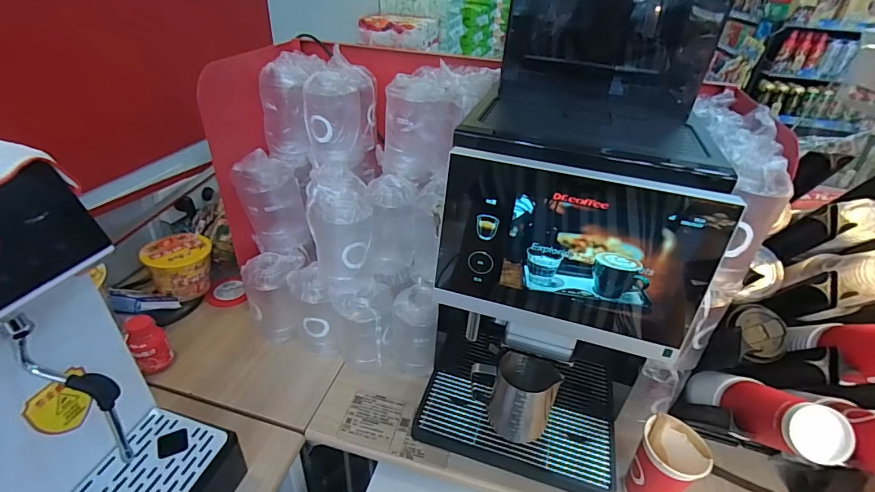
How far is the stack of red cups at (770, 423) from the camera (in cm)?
59.1
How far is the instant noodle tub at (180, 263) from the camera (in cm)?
94.1
